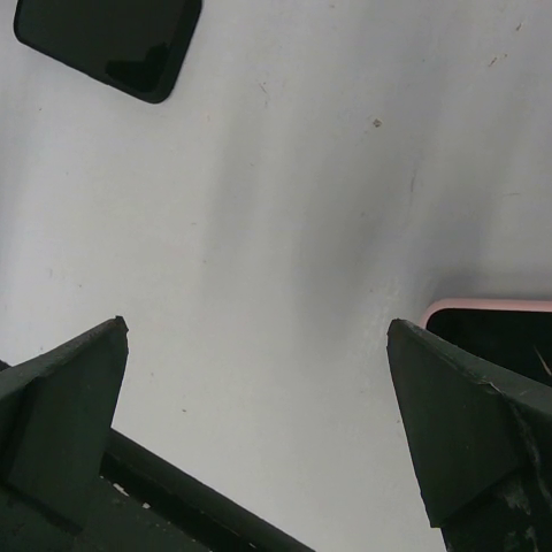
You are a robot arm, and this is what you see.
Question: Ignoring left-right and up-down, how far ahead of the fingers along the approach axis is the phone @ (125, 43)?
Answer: 8.9 inches

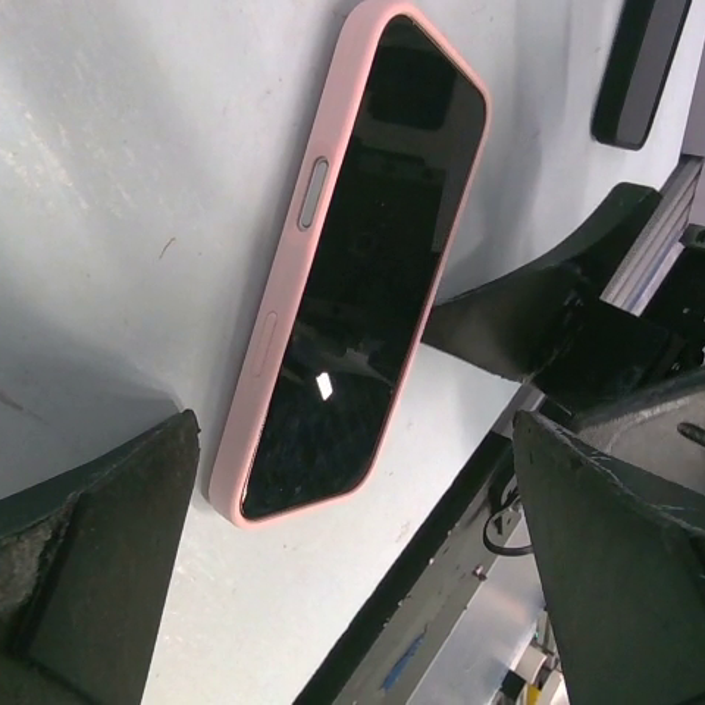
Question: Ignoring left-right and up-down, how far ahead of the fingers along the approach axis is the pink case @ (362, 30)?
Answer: 2.7 inches

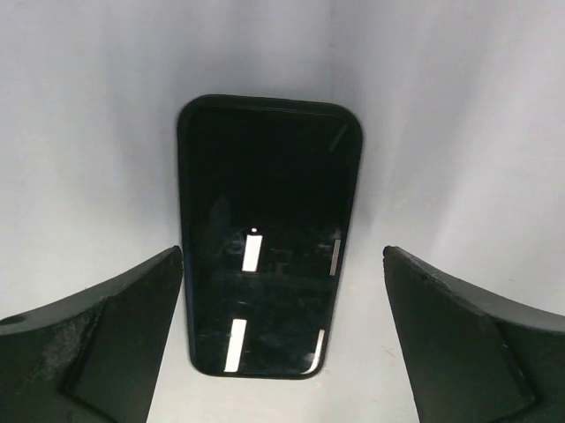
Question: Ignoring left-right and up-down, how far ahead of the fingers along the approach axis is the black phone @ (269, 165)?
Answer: 1.1 inches

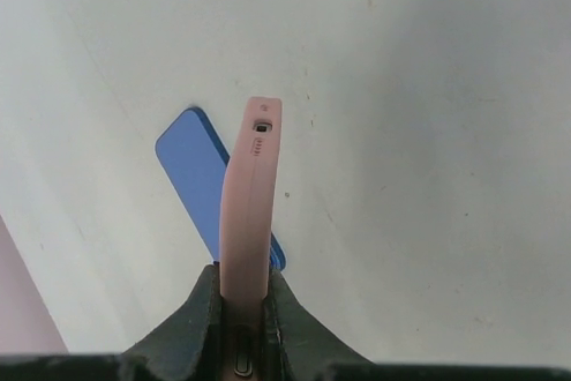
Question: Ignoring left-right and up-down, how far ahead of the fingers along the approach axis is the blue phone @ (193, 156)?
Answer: 7.6 inches

